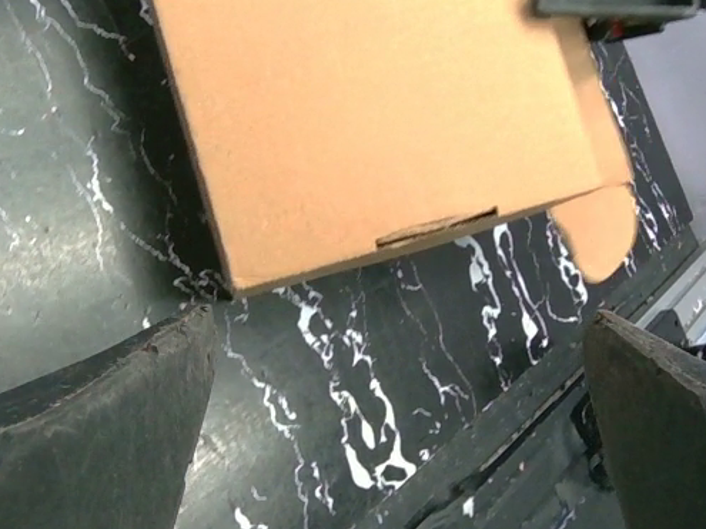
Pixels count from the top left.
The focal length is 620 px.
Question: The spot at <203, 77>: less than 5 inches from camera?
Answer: no

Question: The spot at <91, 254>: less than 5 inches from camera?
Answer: no

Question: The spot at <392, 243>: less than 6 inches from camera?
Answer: no

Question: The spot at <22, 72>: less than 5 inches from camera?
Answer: no

